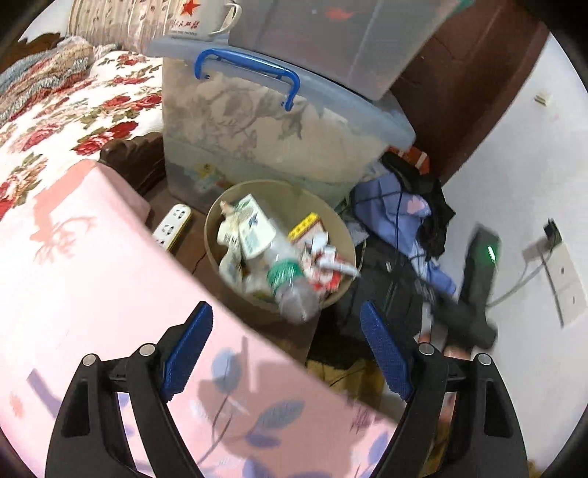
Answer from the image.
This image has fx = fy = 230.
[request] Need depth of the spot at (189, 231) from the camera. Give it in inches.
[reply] Its depth is about 19.3 in.
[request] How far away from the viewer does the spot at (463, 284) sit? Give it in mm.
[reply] The depth is 170 mm.
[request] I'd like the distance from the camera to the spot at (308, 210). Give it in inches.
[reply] About 14.7 in from the camera.
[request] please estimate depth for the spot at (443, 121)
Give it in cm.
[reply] It's 83.2 cm away.
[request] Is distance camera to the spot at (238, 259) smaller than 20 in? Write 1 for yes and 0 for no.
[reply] 1
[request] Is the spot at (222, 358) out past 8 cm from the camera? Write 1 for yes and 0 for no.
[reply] 1
